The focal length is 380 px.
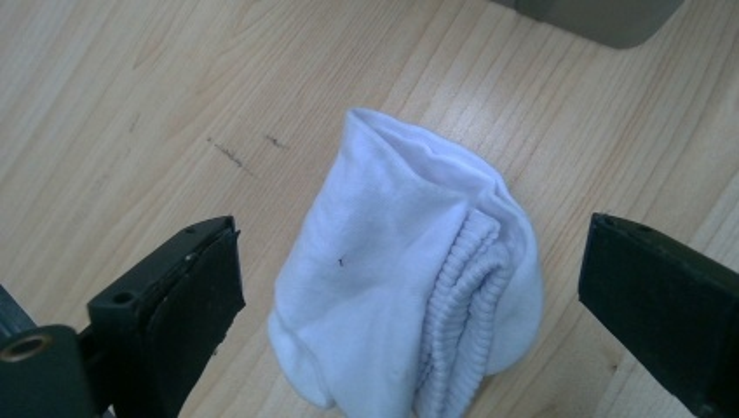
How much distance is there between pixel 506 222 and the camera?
13.9 cm

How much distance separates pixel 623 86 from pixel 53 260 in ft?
1.054

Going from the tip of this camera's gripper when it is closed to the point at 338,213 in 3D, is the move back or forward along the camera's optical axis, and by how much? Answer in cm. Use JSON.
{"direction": "forward", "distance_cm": 2.7}

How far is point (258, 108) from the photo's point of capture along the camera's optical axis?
20.6 cm

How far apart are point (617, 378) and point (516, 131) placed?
4.15 inches

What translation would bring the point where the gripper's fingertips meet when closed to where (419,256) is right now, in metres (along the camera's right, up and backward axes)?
(0.009, -0.010, -0.027)

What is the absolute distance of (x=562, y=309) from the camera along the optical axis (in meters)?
0.150

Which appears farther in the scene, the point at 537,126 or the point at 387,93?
the point at 387,93

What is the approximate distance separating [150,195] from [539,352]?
216 mm

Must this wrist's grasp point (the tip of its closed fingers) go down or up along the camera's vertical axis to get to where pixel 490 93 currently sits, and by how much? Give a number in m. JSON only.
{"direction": "up", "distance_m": 0.061}

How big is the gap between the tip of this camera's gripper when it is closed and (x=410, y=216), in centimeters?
2.9

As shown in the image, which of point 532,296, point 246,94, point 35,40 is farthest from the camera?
point 35,40

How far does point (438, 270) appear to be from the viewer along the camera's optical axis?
0.449ft

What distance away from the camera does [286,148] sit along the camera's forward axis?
19.7 cm

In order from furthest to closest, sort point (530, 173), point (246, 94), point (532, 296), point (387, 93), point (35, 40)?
point (35, 40)
point (246, 94)
point (387, 93)
point (530, 173)
point (532, 296)

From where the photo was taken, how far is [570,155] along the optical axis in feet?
0.521

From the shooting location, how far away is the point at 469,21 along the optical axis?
0.593 feet

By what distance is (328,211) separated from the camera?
0.143 meters

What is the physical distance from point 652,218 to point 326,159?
142mm

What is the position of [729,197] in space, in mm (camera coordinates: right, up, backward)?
(135, 4, -141)

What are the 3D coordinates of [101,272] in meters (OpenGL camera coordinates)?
(-0.156, -0.037, -0.218)

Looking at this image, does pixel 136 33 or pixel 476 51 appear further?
pixel 136 33

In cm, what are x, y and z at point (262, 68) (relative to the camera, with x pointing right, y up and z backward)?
(-6.0, 7.8, -21.0)

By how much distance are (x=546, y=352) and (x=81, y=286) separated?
0.251 meters

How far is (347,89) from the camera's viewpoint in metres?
0.193

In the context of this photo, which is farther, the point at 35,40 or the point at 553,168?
the point at 35,40

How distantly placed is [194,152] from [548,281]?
0.192 metres
